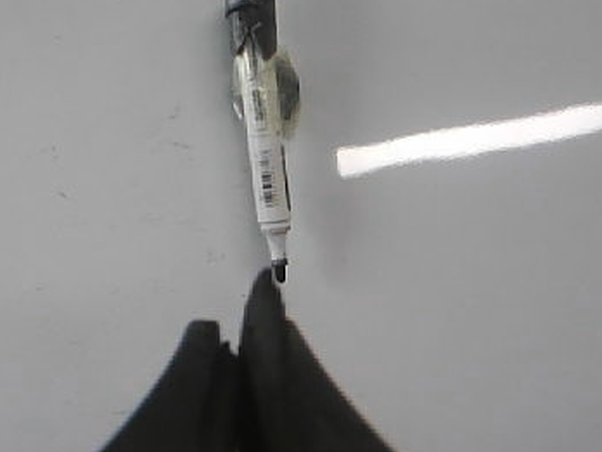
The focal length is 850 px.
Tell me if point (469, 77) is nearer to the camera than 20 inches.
yes
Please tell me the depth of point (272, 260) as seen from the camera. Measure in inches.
14.3
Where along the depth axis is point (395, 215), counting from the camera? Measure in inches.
14.8
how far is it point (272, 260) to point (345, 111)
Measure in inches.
2.9
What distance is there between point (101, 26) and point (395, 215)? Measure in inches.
6.1
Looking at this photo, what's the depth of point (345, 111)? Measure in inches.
14.8
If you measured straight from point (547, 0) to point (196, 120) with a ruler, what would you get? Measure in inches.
6.4
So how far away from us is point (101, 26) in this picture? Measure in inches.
14.7
